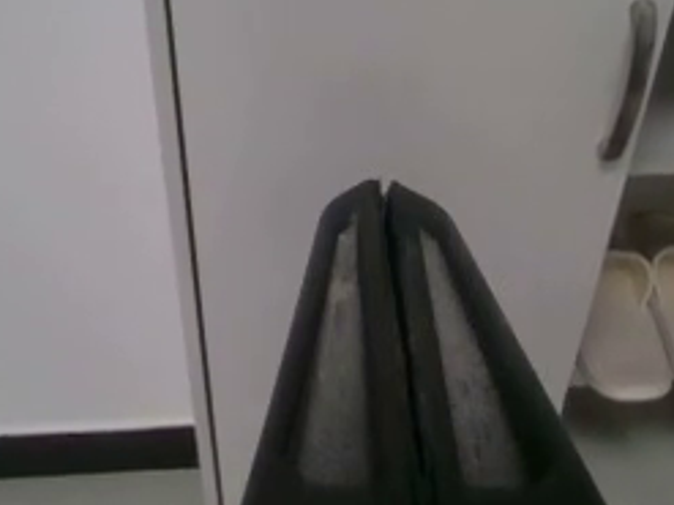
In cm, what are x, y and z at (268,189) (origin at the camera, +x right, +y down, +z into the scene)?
(-3.6, -3.3, 47.5)

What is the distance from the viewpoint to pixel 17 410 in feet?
3.269

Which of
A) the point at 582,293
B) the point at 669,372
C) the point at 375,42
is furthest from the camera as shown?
the point at 669,372

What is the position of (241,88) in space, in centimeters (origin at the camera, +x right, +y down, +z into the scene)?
(-4.6, -7.9, 43.3)

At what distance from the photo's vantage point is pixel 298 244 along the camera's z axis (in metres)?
0.502

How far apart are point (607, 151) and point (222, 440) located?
0.309 meters

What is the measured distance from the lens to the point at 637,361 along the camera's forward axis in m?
0.741

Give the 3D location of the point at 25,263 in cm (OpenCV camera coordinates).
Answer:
(-30.1, 1.0, 86.3)

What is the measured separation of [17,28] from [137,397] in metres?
0.454

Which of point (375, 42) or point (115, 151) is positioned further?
point (115, 151)

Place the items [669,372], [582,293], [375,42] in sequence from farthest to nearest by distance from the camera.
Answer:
[669,372] → [582,293] → [375,42]

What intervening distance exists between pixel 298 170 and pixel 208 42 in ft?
0.289

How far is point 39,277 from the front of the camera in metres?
0.875

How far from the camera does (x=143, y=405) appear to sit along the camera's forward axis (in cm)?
101.3

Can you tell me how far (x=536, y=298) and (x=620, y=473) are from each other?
0.444 m

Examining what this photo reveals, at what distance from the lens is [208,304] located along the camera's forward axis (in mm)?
521

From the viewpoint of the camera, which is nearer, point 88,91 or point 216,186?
point 216,186

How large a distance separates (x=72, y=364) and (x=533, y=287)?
58.0cm

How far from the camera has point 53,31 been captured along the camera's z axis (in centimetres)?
71.2

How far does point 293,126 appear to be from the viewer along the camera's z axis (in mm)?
452

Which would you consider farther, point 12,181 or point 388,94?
point 12,181

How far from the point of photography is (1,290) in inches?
34.67

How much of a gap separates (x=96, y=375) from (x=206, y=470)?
39.5 centimetres
